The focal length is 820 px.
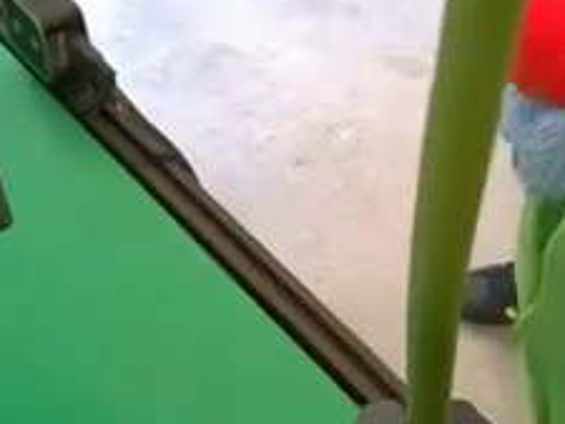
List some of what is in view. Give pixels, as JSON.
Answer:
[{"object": "single green stem", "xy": [463, 141]}]

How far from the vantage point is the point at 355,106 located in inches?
63.83

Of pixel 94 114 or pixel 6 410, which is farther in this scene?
pixel 94 114

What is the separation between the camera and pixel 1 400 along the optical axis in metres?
0.385

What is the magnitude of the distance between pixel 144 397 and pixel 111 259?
3.19 inches

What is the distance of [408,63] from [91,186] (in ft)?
4.328

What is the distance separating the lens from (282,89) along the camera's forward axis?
5.399 feet

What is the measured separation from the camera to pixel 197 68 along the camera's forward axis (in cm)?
167.4

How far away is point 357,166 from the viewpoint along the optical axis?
5.010 feet

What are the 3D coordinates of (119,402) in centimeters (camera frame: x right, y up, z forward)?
(-7.7, -9.1, 38.5)

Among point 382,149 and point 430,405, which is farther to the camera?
point 382,149

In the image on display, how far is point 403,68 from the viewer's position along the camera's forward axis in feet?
5.540

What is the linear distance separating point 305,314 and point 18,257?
0.153 m

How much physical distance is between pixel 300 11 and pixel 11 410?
1502mm

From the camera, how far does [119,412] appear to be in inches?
15.04

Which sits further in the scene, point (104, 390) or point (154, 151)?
point (154, 151)

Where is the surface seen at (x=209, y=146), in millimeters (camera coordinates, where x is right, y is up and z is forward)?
(-133, 118, 1550)

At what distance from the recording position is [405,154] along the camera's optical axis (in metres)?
1.547
